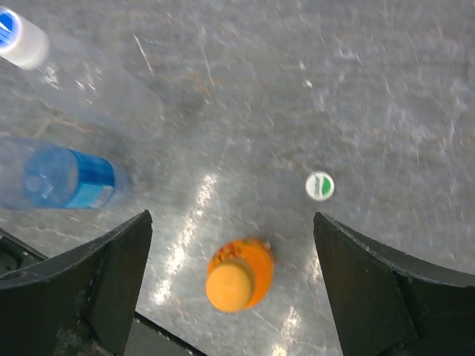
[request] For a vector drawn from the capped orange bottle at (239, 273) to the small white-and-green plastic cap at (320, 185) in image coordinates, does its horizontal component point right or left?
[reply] right
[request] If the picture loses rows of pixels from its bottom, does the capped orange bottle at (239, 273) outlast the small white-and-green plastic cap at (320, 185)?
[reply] no
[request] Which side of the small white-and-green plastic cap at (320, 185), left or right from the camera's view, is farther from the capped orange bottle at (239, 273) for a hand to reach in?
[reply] right
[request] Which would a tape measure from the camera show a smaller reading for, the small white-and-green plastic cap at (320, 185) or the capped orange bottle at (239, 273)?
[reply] the capped orange bottle
